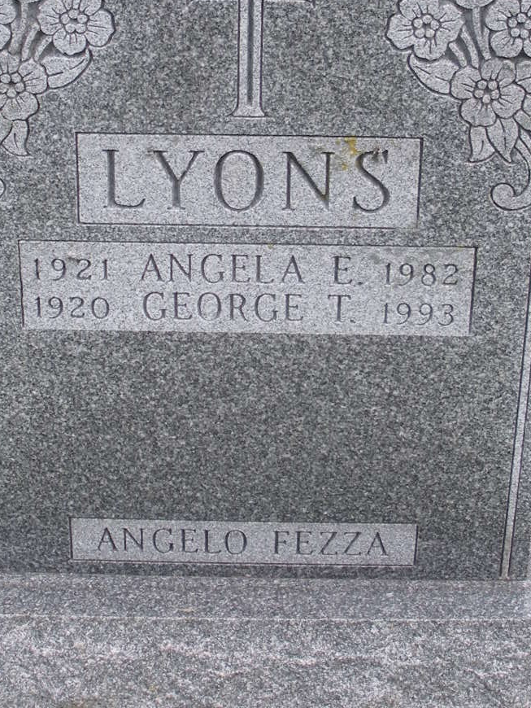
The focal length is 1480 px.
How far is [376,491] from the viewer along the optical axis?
2401 mm

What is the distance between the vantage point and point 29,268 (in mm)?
2243

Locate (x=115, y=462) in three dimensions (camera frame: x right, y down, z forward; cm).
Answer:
(-24, 18, 240)

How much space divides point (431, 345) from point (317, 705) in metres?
0.61

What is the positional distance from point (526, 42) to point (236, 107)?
0.42 metres

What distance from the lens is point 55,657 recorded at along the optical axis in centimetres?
235

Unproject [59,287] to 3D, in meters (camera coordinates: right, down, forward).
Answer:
(-0.32, -0.10, 2.26)

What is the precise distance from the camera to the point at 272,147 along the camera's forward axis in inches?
84.8

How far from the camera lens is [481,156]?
2.15 m

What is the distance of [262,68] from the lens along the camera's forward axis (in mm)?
2108

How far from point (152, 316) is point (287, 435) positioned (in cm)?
30

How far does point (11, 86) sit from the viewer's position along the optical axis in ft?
6.94

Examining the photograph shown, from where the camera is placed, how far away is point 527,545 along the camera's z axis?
8.01 ft

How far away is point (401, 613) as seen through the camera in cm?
238

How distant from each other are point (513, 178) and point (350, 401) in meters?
0.44

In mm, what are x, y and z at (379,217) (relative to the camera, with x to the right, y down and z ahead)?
(169, -203, 2195)

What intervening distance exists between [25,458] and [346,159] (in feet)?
2.36

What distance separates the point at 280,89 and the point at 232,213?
0.67 feet
